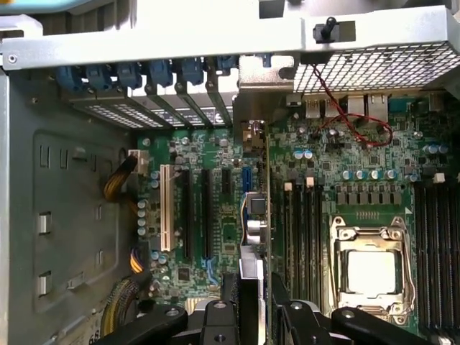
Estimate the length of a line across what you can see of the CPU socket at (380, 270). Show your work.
Physical size ≈ 7.5 cm
Edges: (330, 270), (410, 270)
Size in the image = 410 - 330 = 80 px
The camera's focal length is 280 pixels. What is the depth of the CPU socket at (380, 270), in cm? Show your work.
Depth = focal length × physical size / size in the image = 280 × 7.5 / 80 = 26.2 cm
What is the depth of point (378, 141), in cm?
27.4
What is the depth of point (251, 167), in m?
0.287
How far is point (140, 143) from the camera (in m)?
0.299
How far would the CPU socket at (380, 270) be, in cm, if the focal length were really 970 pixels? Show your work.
Depth = focal length × physical size / size in the image = 970 × 7.5 / 80 = 90.9 cm
